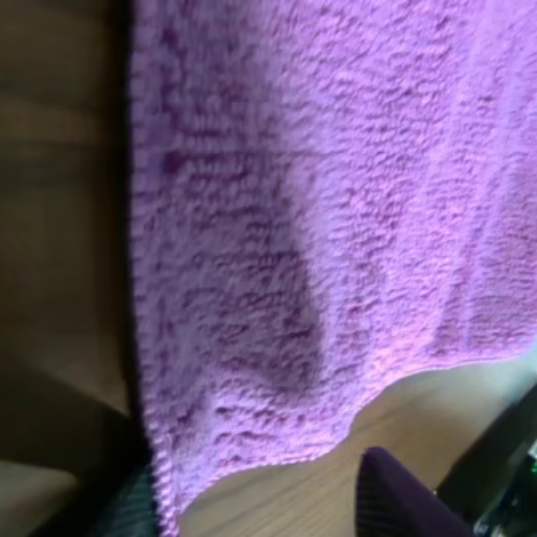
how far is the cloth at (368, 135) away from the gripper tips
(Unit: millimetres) about 69mm
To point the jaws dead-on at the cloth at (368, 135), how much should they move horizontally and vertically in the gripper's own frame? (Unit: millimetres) 24mm to the right and 54mm up
